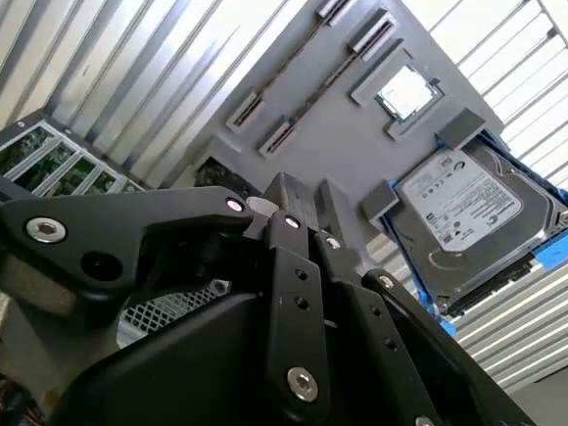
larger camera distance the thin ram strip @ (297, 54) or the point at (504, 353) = point at (504, 353)
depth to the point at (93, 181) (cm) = 31.9
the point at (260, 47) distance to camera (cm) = 31.2
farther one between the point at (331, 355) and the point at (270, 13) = point at (270, 13)
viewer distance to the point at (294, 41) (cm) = 30.8
